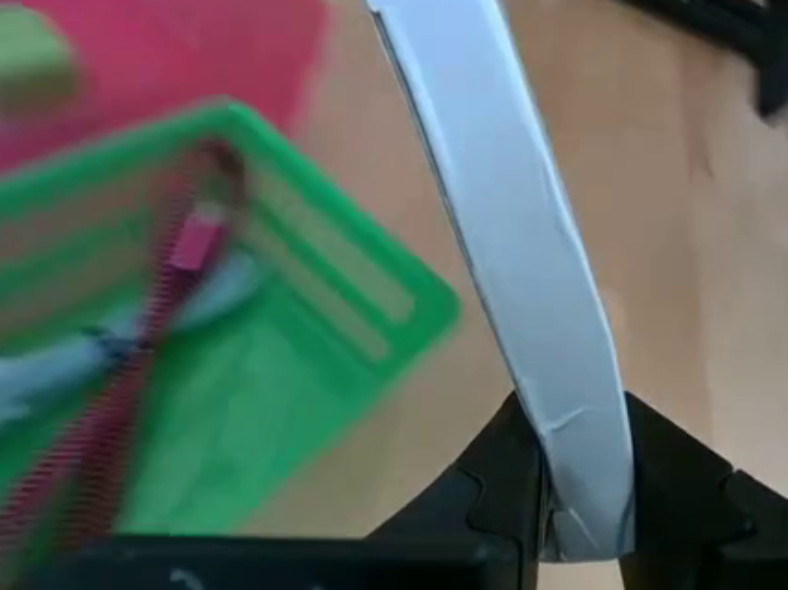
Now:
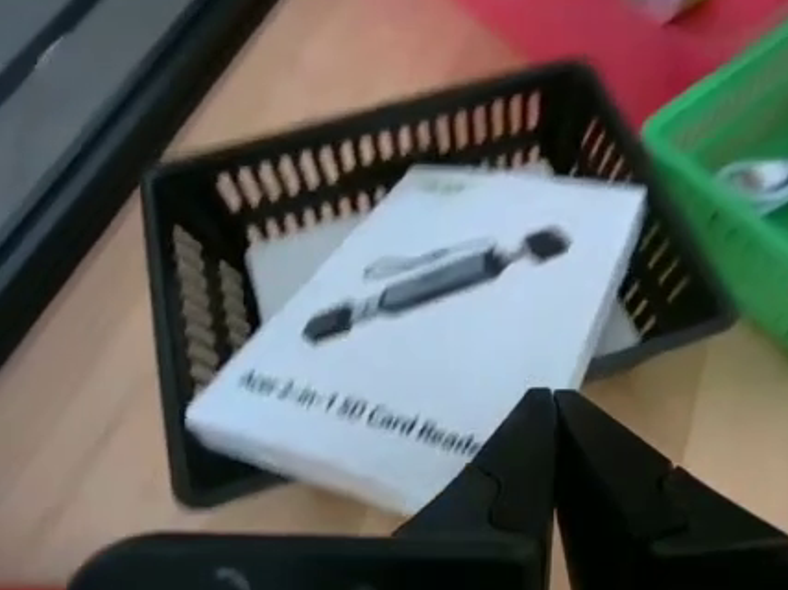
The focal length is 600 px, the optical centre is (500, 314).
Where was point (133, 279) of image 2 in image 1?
out of view
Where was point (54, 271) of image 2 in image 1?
out of view
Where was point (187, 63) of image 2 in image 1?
out of view
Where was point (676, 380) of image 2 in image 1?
out of view
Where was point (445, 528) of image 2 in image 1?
on the gripper
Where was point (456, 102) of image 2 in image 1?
out of view
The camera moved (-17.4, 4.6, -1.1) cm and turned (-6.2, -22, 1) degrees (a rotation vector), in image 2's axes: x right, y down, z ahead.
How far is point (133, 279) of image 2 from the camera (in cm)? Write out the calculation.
Match in image 1: out of view, so can't triangulate
Depth ≈ 23.1 cm
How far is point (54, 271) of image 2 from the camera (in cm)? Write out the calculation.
Match in image 1: out of view, so can't triangulate
Depth ≈ 22.3 cm
